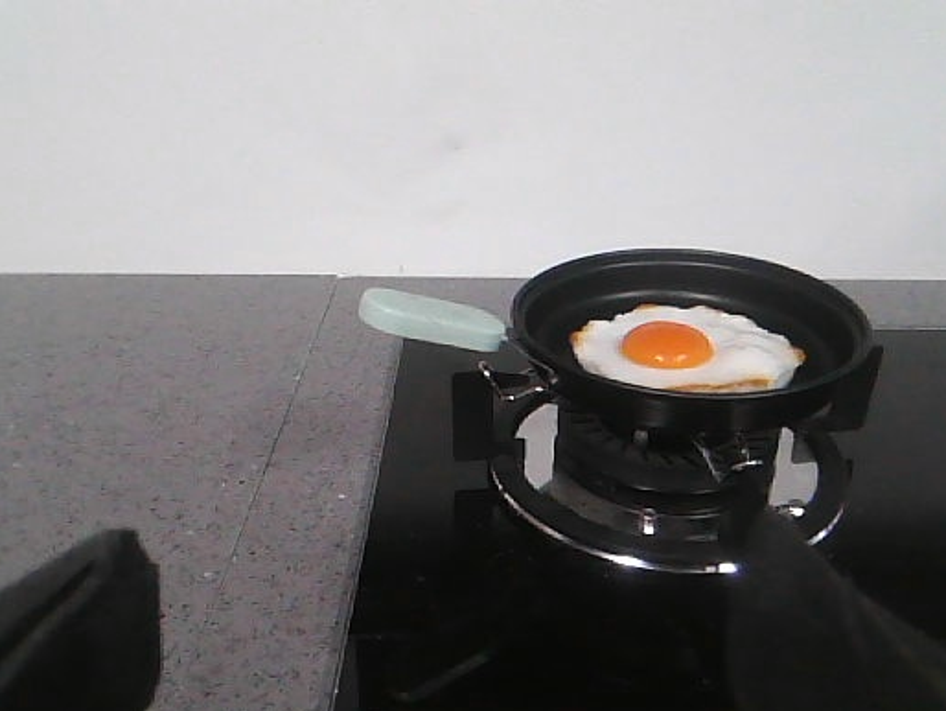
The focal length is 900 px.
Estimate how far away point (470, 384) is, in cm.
42.7
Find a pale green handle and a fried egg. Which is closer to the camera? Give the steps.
Pale green handle: at (418, 317), depth ~ 36.7 cm
Fried egg: at (656, 345), depth ~ 42.9 cm
Compare the depths: 36.7 < 42.9
Closer to the camera: pale green handle
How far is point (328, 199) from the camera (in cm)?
68.1
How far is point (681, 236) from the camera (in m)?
0.696
